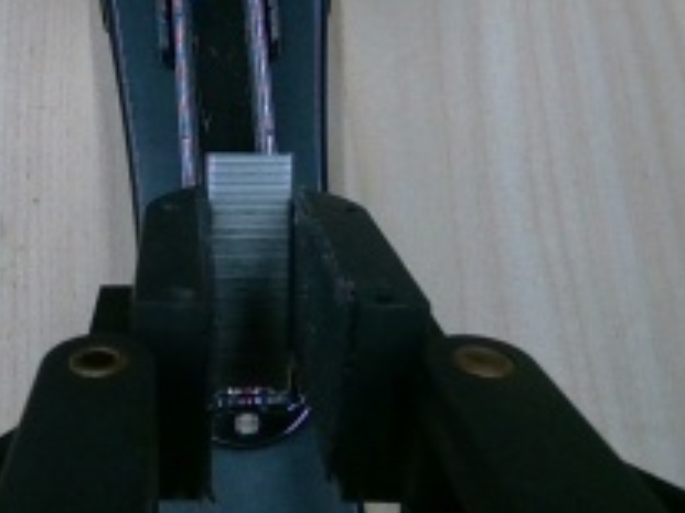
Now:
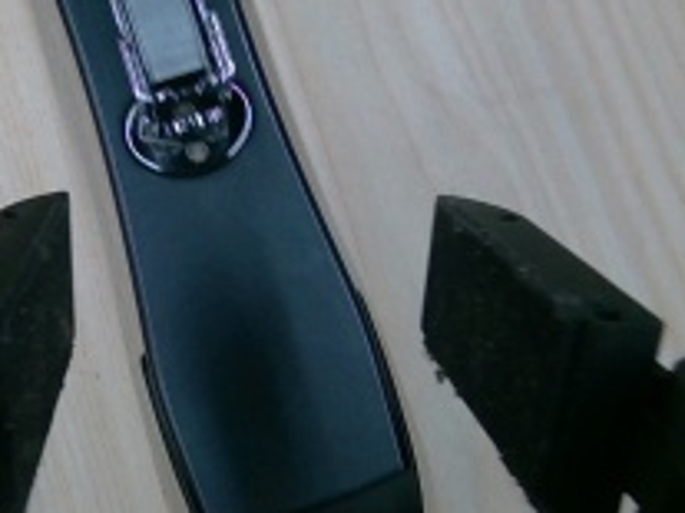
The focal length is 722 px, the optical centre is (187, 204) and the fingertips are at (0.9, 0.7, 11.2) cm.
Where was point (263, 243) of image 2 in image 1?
out of view
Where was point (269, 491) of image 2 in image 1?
out of view
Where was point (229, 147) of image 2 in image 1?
[284, 426]
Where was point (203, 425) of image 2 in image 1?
out of view
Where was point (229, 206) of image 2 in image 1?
[271, 490]
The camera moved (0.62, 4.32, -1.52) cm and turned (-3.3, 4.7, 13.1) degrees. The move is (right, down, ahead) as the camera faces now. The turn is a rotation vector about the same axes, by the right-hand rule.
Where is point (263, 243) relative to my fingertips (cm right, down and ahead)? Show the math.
Match in image 1: out of view, so can't triangulate
Depth by eye ≈ 15.5 cm
Right of the camera = (x − centre x) × depth ÷ focal length = (263 − 187) × 15.5 ÷ 722 = 1.6 cm
Down from the camera = (y − centre y) × depth ÷ focal length = (243 − 204) × 15.5 ÷ 722 = 0.8 cm
From the fingertips = (right, down, depth) − fingertips = (1.6, 0.8, 15.5) − (0.9, 0.7, 11.2) = (0.7, 0.1, 4.3) cm
Between the fingers? no
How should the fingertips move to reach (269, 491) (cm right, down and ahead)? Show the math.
Match in image 1: out of view, so can't triangulate
Depth by eye ≈ 14.7 cm
Right of the camera = (x − centre x) × depth ÷ focal length = (269 − 187) × 14.7 ÷ 722 = 1.7 cm
Down from the camera = (y − centre y) × depth ÷ focal length = (491 − 204) × 14.7 ÷ 722 = 5.8 cm
From the fingertips = (right, down, depth) − fingertips = (1.7, 5.8, 14.7) − (0.9, 0.7, 11.2) = (0.8, 5.1, 3.5) cm
Between the fingers? no
